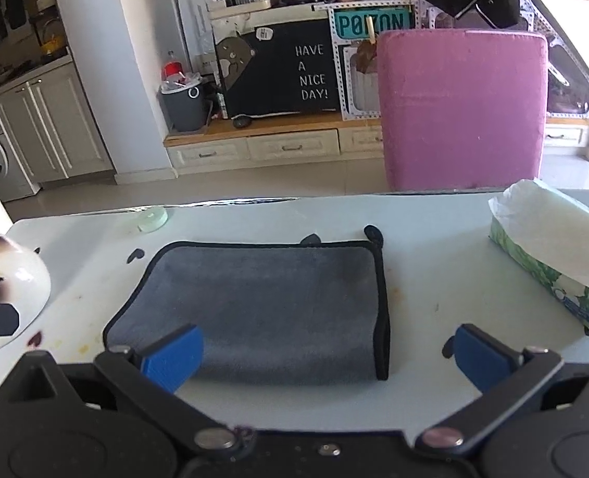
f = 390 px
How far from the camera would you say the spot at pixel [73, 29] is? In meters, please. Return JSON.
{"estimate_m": 1.642}
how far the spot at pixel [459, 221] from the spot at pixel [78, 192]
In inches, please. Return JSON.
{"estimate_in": 101.1}
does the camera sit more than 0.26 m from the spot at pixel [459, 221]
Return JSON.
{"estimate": true}
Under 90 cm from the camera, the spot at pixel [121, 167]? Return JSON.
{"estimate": false}
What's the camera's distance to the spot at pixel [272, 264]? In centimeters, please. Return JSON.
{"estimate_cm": 45.2}
